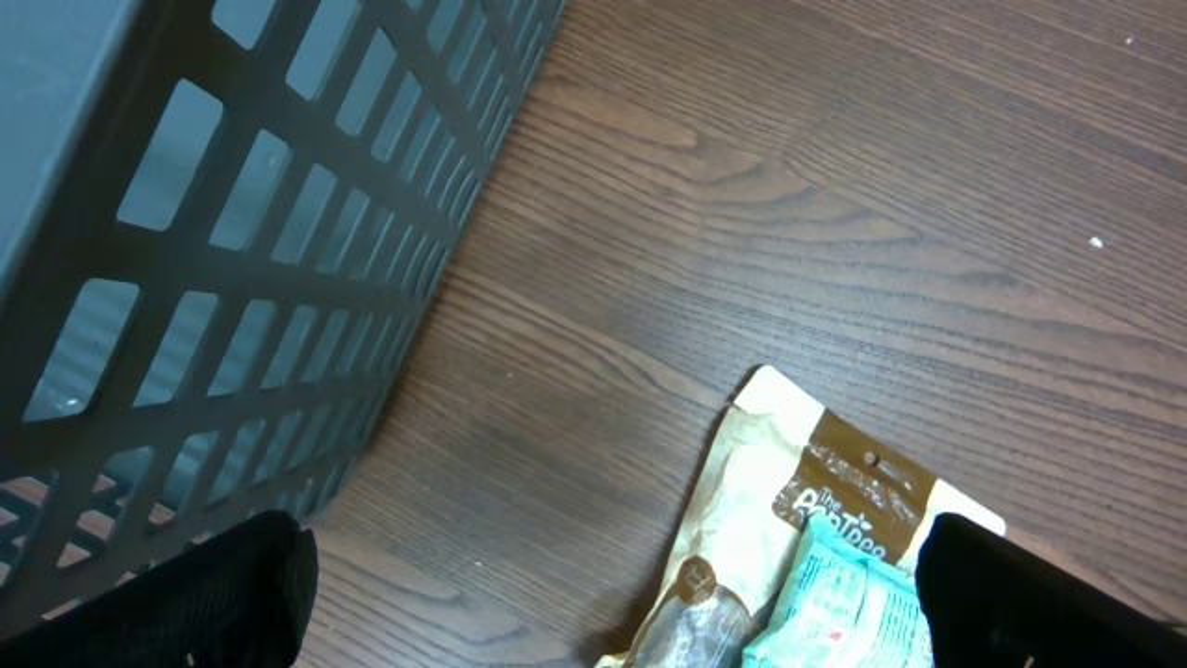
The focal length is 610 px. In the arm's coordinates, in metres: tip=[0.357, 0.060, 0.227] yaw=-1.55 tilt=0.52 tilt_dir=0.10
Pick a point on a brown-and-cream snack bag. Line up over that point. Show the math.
Brown-and-cream snack bag: pixel (798, 466)
Spot straight below the gripper: (612, 424)
Gap right in the picture ~ 0.096 m
Gap up in the picture ~ -0.019 m
Picture right, in the arm's axes = (cos(yaw), sin(yaw)) = (cos(-1.55), sin(-1.55)) = (0.021, -1.000)
Picture up, in the arm's axes = (-sin(yaw), cos(yaw)) = (1.000, 0.021)
Move = gap right * picture right + gap up * picture up = 0.096 * (0.021, -1.000) + (-0.019) * (1.000, 0.021) = (-0.017, -0.096) m
Goal = tip + move = (0.357, 0.060) + (-0.017, -0.096) = (0.340, -0.036) m
Distance to move = sqrt((-0.017)**2 + (-0.096)**2) = 0.097 m
Lined up before the move (within 0.02 m)? 0.097 >= 0.02, so no
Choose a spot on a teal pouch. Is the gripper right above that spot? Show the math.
Teal pouch: pixel (846, 618)
Spot straight below the gripper: (612, 424)
Gap right in the picture ~ 0.109 m
Gap up in the picture ~ -0.084 m
Picture right, in the arm's axes = (cos(yaw), sin(yaw)) = (cos(-1.55), sin(-1.55)) = (0.021, -1.000)
Picture up, in the arm's axes = (-sin(yaw), cos(yaw)) = (1.000, 0.021)
Move = gap right * picture right + gap up * picture up = 0.109 * (0.021, -1.000) + (-0.084) * (1.000, 0.021) = (-0.082, -0.111) m
Goal = tip + move = (0.357, 0.060) + (-0.082, -0.111) = (0.275, -0.051) m
Distance to move = sqrt((-0.082)**2 + (-0.111)**2) = 0.138 m
Lined up (within 0.02 m)? 0.138 >= 0.02, so no
